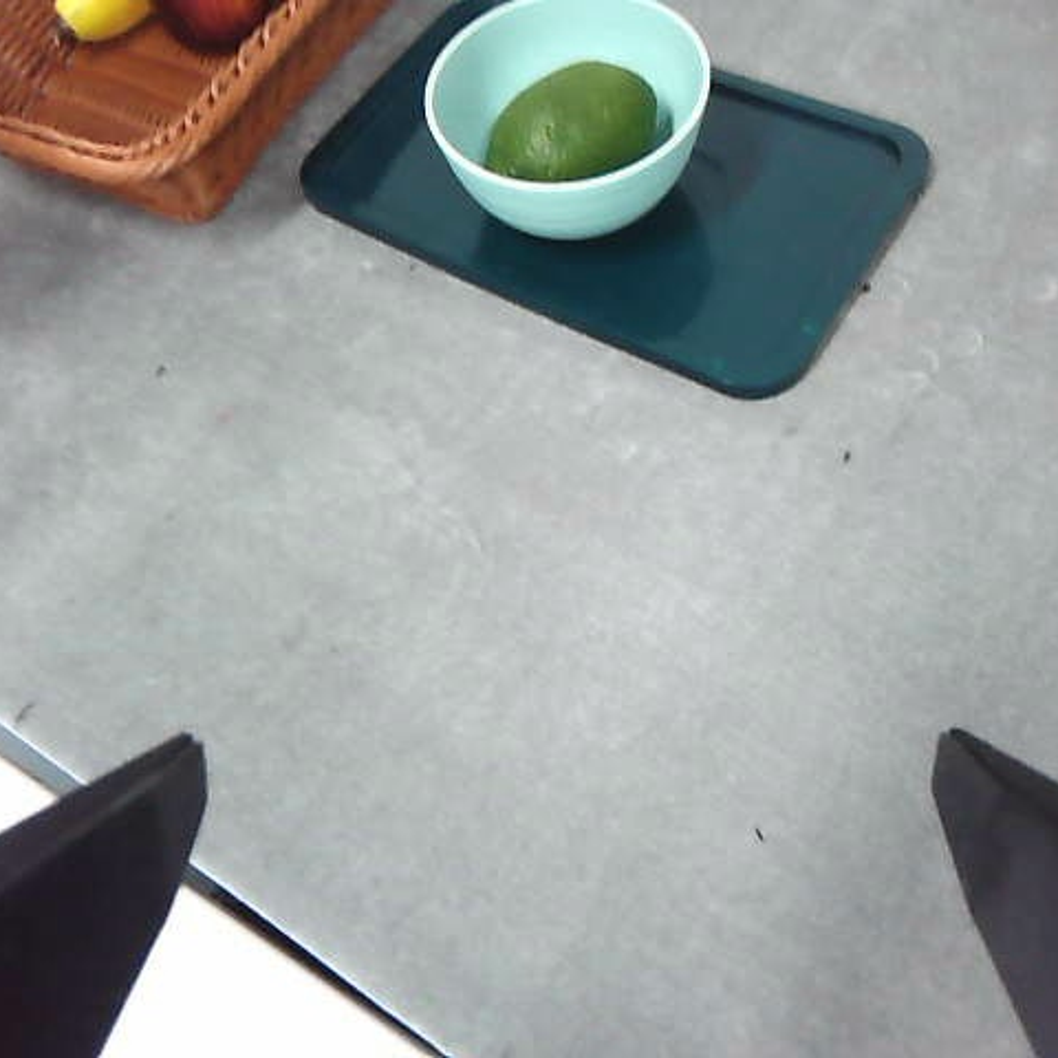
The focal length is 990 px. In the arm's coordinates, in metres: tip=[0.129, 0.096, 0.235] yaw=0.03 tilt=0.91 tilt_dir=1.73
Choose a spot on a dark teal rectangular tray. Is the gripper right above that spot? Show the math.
Dark teal rectangular tray: pixel (735, 281)
Where the gripper would land: (678, 975)
Error right in the picture ≈ 0.038 m
Error up in the picture ≈ 0.276 m
Picture right, in the arm's axes = (cos(yaw), sin(yaw)) = (cos(0.03), sin(0.03)) = (1.000, 0.030)
Picture up, in the arm's axes = (-sin(yaw), cos(yaw)) = (-0.030, 1.000)
Move = error right × picture right + error up × picture up = 0.038 × (1.000, 0.030) + 0.276 × (-0.030, 1.000) = (0.030, 0.277) m
Target = tip + move = (0.129, 0.096) + (0.030, 0.277) = (0.159, 0.373) m
Distance to move = √(0.030² + 0.277²) = 0.279 m
Lined up (within 0.02 m)? 0.279 ≥ 0.02, so no
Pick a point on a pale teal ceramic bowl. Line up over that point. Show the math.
Pale teal ceramic bowl: pixel (519, 42)
Where the gripper would land: (678, 975)
Error right in the picture ≈ -0.051 m
Error up in the picture ≈ 0.379 m
Picture right, in the arm's axes = (cos(yaw), sin(yaw)) = (cos(0.03), sin(0.03)) = (1.000, 0.030)
Picture up, in the arm's axes = (-sin(yaw), cos(yaw)) = (-0.030, 1.000)
Move = error right × picture right + error up × picture up = -0.051 × (1.000, 0.030) + 0.379 × (-0.030, 1.000) = (-0.062, 0.377) m
Target = tip + move = (0.129, 0.096) + (-0.062, 0.377) = (0.067, 0.473) m
Distance to move = √((-0.062)² + 0.377²) = 0.382 m
Lined up before moving (within 0.02 m)? 0.382 ≥ 0.02, so no
